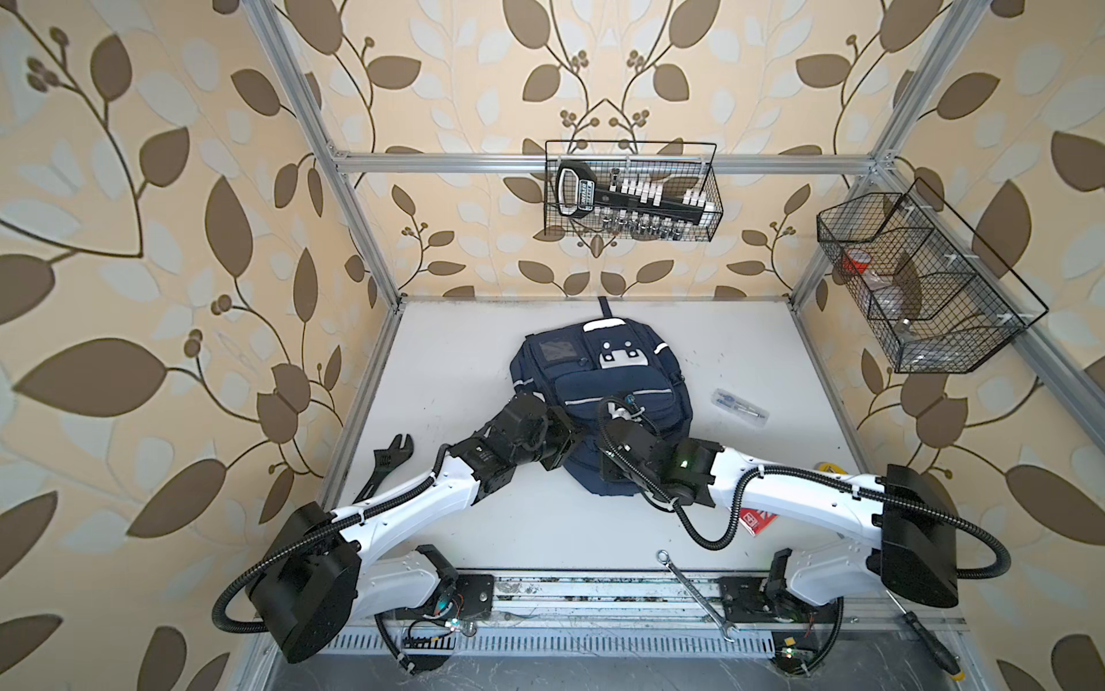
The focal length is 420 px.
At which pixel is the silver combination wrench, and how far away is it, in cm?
(663, 556), 79.9 cm
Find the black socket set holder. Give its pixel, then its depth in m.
(578, 193), 0.876 m
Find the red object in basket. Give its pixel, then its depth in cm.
(858, 259), 81.6 cm
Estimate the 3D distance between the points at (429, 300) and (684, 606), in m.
0.979
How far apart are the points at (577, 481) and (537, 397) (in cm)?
27.8
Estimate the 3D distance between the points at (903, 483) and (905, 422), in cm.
56.1
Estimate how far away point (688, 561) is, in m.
0.794
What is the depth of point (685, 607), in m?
0.746
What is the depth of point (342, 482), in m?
0.910
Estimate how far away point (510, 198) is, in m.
1.018
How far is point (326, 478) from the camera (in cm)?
94.9
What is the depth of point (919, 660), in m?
0.700
